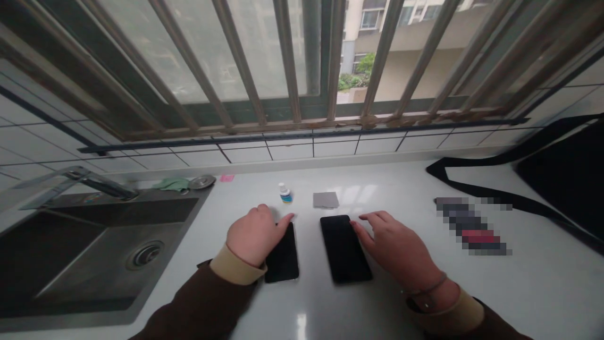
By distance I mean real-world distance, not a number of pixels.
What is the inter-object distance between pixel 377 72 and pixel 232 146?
0.465m

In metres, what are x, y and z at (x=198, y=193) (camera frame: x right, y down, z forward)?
(-0.361, 0.102, 0.508)

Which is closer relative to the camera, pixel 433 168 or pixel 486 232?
pixel 486 232

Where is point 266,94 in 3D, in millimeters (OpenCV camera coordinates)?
(-133, -340, 507)

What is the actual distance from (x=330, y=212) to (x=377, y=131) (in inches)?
13.95

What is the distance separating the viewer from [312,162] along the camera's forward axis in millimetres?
555

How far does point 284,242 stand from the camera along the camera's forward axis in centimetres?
33.6

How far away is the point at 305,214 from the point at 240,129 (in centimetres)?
37.4

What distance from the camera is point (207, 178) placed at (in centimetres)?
53.2

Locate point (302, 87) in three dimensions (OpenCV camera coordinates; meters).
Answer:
(-0.013, -0.356, 0.487)

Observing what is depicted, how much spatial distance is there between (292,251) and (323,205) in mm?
169

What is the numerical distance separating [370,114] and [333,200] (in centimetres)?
34.8

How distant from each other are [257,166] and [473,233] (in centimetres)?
63.7

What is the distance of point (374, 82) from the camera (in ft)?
1.207

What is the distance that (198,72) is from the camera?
337mm

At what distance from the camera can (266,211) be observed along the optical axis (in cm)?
32.3

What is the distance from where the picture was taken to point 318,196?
46.6 cm

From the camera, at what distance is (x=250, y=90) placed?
365 mm

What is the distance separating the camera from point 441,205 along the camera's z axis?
1.314 ft
